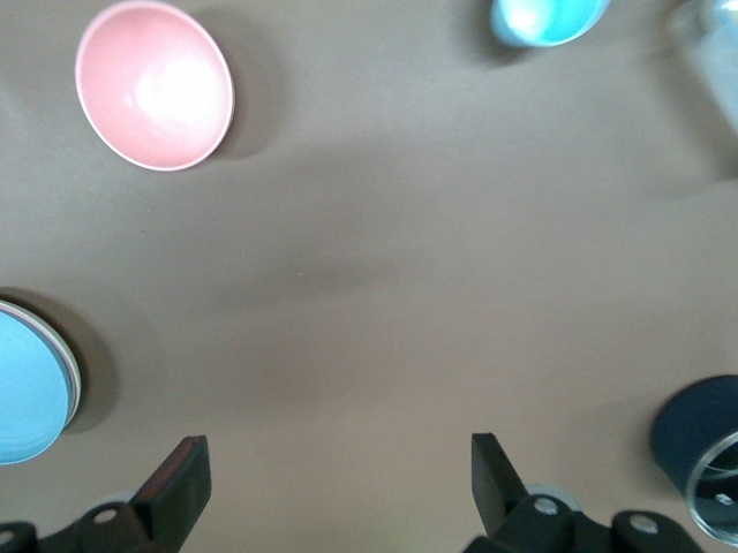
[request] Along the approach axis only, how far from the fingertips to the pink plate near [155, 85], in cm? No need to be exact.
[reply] 28 cm.
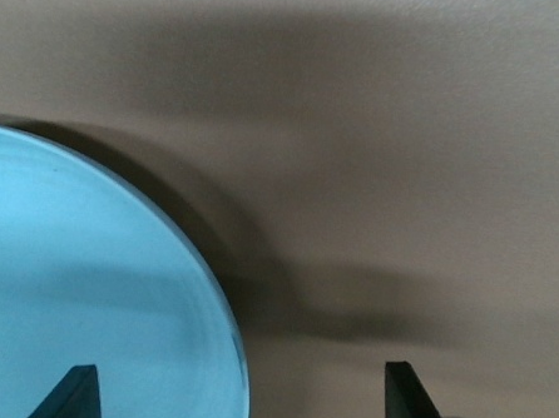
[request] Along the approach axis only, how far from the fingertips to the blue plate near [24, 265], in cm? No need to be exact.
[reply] 4 cm.
